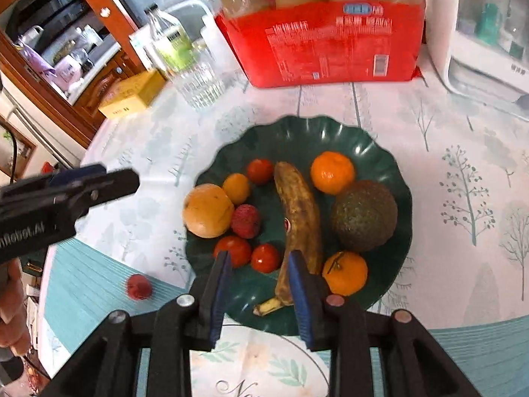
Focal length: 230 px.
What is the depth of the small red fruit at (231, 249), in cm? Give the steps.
Actual size ≈ 3.6 cm
Endpoints: (217, 242), (249, 259)
Size in the image = sqrt((249 - 217)^2 + (259 - 242)^2) = 36 px
Depth = focal length * actual size / size in the image = 230 * 3.6 / 36 = 23.0 cm
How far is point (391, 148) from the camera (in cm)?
24.3
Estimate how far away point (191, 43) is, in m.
0.41
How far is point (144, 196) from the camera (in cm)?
33.0
